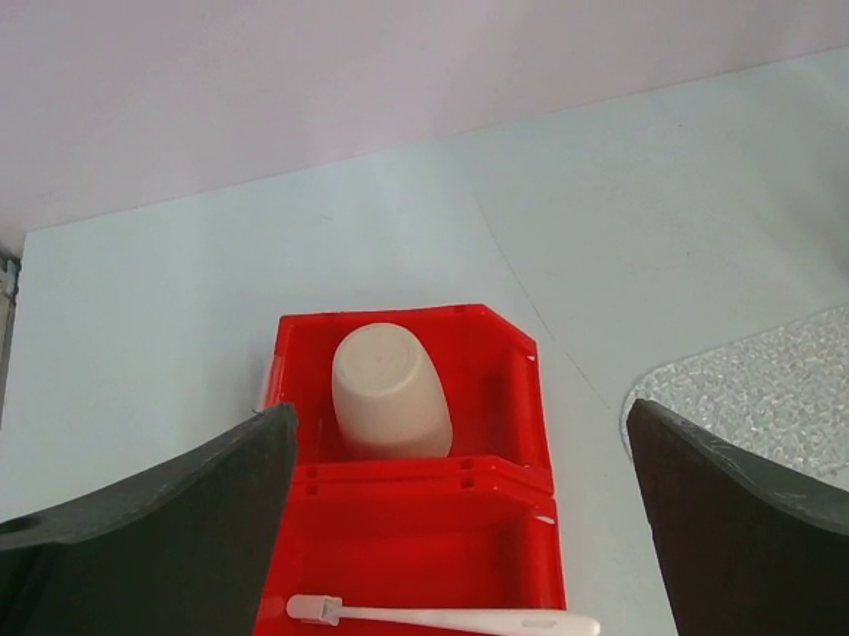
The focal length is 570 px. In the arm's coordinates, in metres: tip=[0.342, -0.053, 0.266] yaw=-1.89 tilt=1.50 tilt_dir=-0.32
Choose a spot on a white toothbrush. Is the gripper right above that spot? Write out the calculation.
White toothbrush: at (535, 625)
Where the gripper would land: (484, 612)
Gap right in the picture ≈ 0.028 m
Gap up in the picture ≈ -0.017 m
Picture right, in the arm's axes = (cos(yaw), sin(yaw)) = (cos(-1.89), sin(-1.89)) = (-0.314, -0.949)
Picture up, in the arm's axes = (-sin(yaw), cos(yaw)) = (0.949, -0.314)
Move = gap right · picture right + gap up · picture up = 0.028 · (-0.314, -0.949) + (-0.017) · (0.949, -0.314) = (-0.025, -0.021) m
New position = tip + move = (0.342, -0.053) + (-0.025, -0.021) = (0.317, -0.074) m
Distance to move = √((-0.025)² + (-0.021)²) = 0.033 m
Lined up (within 0.02 m)? 0.033 ≥ 0.02, so no
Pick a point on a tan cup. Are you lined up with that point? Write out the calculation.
Tan cup: at (389, 400)
Where the gripper would land: (484, 612)
Gap right in the picture ≈ -0.054 m
Gap up in the picture ≈ 0.106 m
Picture right, in the arm's axes = (cos(yaw), sin(yaw)) = (cos(-1.89), sin(-1.89)) = (-0.314, -0.949)
Picture up, in the arm's axes = (-sin(yaw), cos(yaw)) = (0.949, -0.314)
Move = gap right · picture right + gap up · picture up = -0.054 · (-0.314, -0.949) + 0.106 · (0.949, -0.314) = (0.118, 0.018) m
New position = tip + move = (0.342, -0.053) + (0.118, 0.018) = (0.460, -0.035) m
Distance to move = √(0.118² + 0.018²) = 0.119 m
Lined up (within 0.02 m)? 0.119 ≥ 0.02, so no
